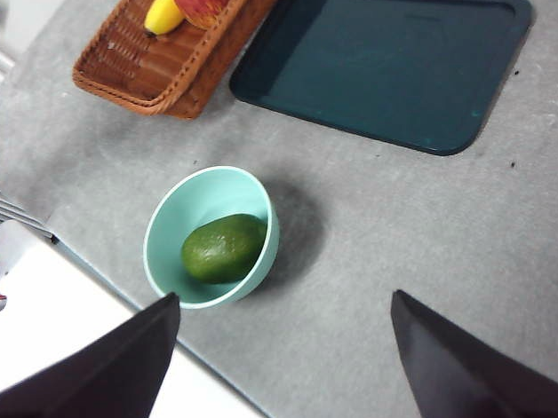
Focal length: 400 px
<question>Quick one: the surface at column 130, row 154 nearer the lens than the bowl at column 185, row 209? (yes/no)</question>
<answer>No</answer>
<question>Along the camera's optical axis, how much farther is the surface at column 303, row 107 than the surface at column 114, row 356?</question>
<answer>I'd say 0.309 m.</answer>
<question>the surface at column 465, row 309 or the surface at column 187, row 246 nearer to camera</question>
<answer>That's the surface at column 465, row 309.</answer>
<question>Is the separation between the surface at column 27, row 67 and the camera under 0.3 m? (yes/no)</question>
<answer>No</answer>
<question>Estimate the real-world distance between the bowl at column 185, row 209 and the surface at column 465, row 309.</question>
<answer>Just about 0.243 m.</answer>
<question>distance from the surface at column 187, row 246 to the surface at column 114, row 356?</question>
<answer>Looks like 0.250 m.</answer>
